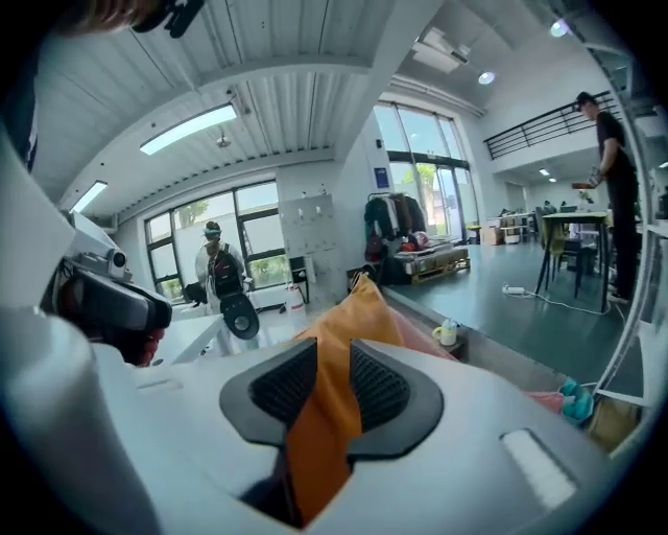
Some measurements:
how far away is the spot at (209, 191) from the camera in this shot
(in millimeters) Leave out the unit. 2594
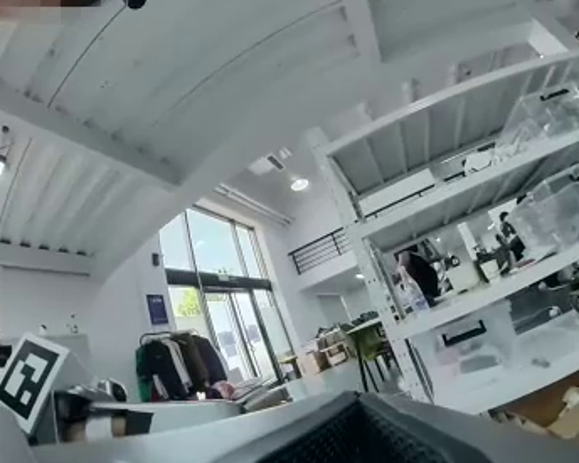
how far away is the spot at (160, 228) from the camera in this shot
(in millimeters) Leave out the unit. 2713
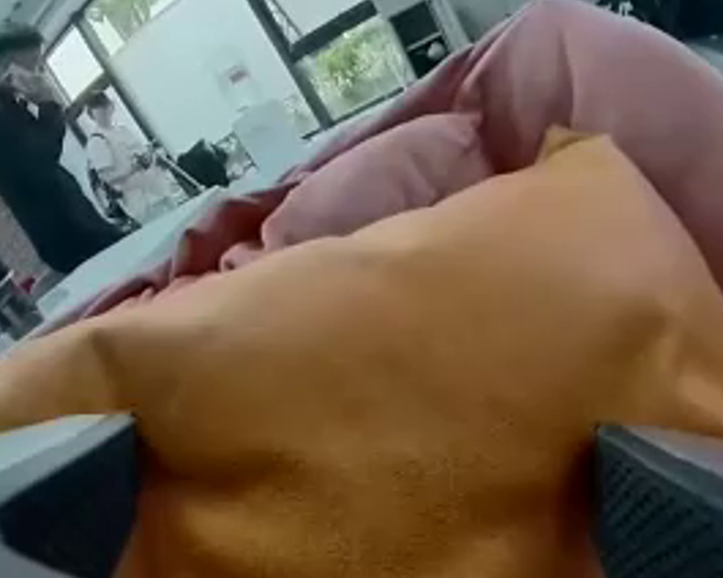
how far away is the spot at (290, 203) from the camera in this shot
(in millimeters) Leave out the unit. 239
